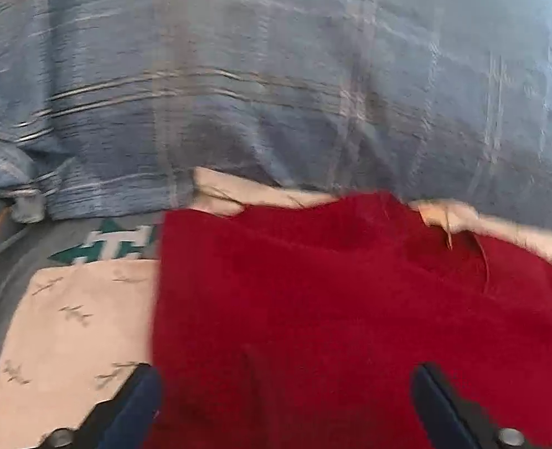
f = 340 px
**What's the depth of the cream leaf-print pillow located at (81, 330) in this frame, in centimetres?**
16.3 cm

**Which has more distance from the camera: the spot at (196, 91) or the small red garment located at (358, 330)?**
the spot at (196, 91)

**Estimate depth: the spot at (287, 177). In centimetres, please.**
27.8 cm

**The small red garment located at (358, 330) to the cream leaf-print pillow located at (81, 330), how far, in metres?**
0.148 m

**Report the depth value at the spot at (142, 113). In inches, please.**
9.6 in

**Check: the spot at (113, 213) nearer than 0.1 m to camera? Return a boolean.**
false

